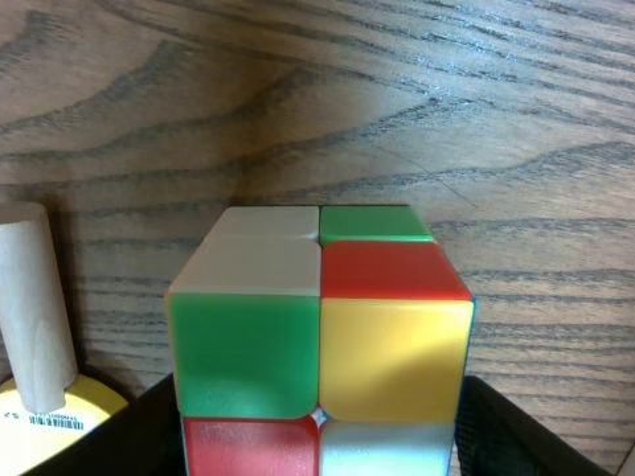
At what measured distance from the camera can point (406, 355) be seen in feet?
0.229

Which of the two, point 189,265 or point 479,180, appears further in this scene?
point 479,180

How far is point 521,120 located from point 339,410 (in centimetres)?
8.1

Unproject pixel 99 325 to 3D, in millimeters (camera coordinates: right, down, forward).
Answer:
(-64, 26, 128)

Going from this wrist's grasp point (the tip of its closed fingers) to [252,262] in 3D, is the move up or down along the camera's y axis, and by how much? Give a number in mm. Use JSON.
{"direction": "up", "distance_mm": 30}

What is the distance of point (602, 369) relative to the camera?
129mm

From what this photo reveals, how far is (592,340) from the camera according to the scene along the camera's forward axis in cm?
12.5

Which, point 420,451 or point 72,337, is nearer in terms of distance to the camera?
point 420,451

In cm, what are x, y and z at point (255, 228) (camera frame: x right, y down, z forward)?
(-1.4, -0.2, 9.7)

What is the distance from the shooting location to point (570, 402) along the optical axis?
13.3 cm

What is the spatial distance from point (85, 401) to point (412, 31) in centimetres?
13.2

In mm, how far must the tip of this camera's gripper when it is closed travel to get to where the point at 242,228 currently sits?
41

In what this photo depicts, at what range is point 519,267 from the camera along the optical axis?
118 mm

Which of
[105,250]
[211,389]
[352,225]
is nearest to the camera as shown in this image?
[211,389]

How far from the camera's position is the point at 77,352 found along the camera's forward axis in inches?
5.16

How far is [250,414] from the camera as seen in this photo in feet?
0.242

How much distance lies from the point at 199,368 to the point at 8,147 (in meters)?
0.084

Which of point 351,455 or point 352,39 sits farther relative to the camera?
point 352,39

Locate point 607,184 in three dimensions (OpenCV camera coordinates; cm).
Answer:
(7.5, -1.4, 10.9)

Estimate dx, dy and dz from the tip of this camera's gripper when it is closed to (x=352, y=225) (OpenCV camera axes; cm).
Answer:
(0.7, -3.7, 0.3)

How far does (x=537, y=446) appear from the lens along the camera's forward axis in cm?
6.2

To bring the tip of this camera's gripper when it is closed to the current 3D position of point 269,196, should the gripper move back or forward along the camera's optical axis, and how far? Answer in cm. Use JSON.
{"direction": "forward", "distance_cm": 1.7}

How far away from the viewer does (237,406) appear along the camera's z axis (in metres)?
0.073

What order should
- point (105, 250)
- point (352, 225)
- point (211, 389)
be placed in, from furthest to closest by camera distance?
point (105, 250) → point (352, 225) → point (211, 389)

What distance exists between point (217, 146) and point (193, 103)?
0.037 feet

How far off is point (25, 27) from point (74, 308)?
0.243 ft
